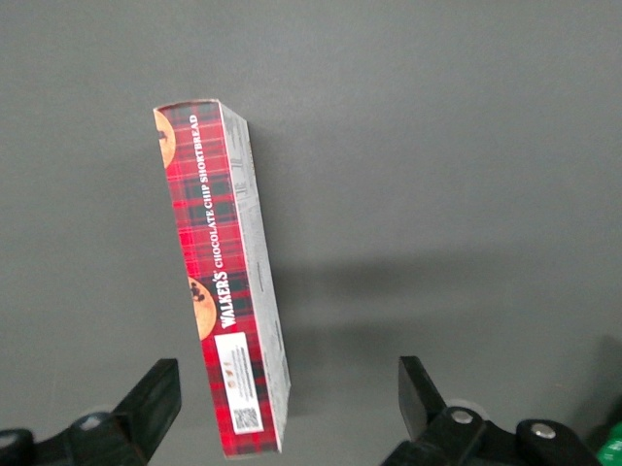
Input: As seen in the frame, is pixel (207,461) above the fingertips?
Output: No.
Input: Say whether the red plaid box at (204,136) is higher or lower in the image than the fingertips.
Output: The red plaid box at (204,136) is higher in the image.
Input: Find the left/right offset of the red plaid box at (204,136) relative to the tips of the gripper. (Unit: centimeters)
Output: 5.3cm left to line up with the red plaid box at (204,136).
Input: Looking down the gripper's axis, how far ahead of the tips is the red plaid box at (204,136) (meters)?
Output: 0.081m in the pointing direction.
